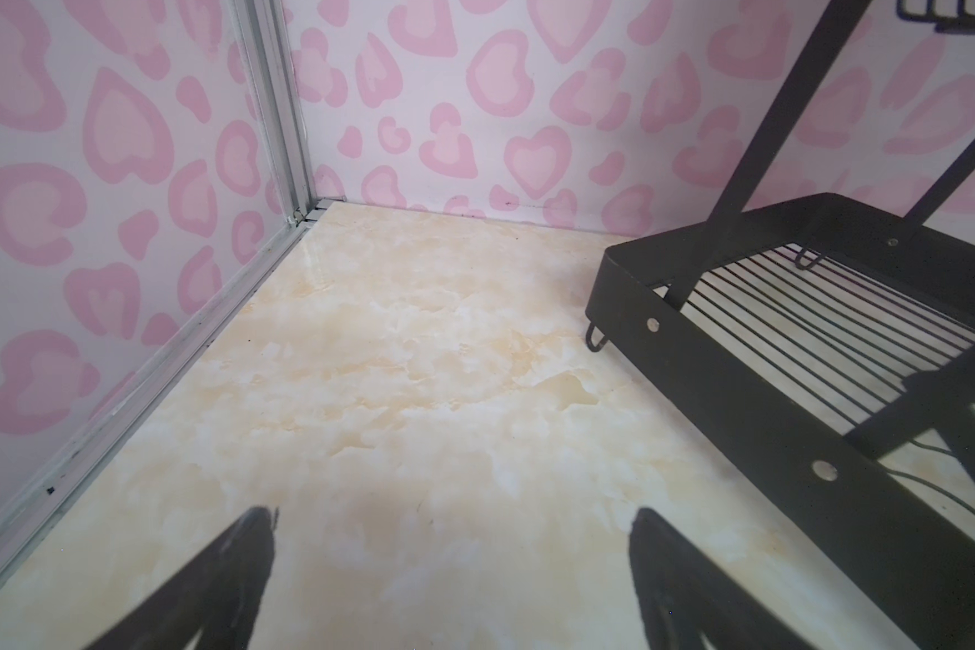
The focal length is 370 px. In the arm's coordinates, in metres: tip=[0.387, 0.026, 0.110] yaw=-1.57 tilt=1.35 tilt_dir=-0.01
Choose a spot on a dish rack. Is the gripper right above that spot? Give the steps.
Dish rack: at (803, 318)
Where the gripper would land: (436, 637)
Gap right in the image: about 0.295 m
Gap up in the image: about 0.193 m
Image right, in the arm's axes = (cos(yaw), sin(yaw)) = (cos(-1.57), sin(-1.57)) = (0.001, -1.000)
Image up, in the arm's axes = (-sin(yaw), cos(yaw)) = (1.000, 0.001)
Move = gap right * image right + gap up * image up = 0.295 * (0.001, -1.000) + 0.193 * (1.000, 0.001) = (0.193, -0.295) m
Target = tip + move = (0.387, 0.026) + (0.193, -0.295) = (0.580, -0.269) m
Length of the move = sqrt(0.193^2 + (-0.295)^2) = 0.353 m
Lined up (within 0.02 m)? 0.353 >= 0.02, so no
